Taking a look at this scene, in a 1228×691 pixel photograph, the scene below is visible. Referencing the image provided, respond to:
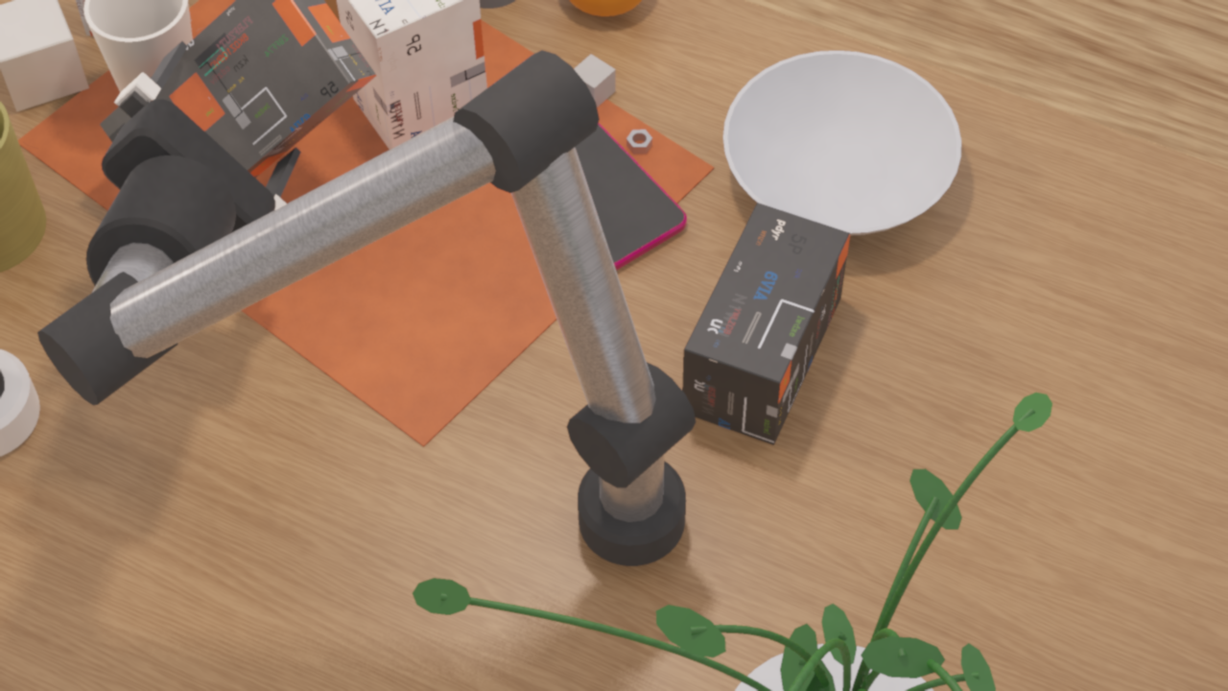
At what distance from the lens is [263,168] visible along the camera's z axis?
1.406 m

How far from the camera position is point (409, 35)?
1403mm

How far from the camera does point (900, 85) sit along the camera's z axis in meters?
1.486

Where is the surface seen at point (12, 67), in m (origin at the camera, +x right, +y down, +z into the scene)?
(-0.433, -0.200, 1.482)

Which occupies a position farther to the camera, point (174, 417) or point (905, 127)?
point (905, 127)

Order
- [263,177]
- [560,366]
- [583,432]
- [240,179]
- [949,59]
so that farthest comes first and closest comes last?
1. [949,59]
2. [263,177]
3. [560,366]
4. [240,179]
5. [583,432]

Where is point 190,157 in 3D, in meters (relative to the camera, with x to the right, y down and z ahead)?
(-0.260, -0.115, 1.264)

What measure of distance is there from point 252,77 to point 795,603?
49.2 centimetres

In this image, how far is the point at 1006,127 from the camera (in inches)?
59.18

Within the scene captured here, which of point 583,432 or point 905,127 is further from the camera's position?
point 905,127

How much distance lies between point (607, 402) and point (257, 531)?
0.905ft

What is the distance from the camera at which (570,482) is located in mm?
1337

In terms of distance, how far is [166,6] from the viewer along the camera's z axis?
146.5 centimetres

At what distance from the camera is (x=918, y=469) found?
1.044 m

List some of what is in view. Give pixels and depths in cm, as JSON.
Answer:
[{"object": "cube", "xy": [598, 78], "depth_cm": 150.0}, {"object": "box", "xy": [263, 78], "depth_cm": 135.4}]

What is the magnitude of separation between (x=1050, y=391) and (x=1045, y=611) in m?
0.165

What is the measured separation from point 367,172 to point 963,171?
0.549m

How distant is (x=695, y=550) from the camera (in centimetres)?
130.8
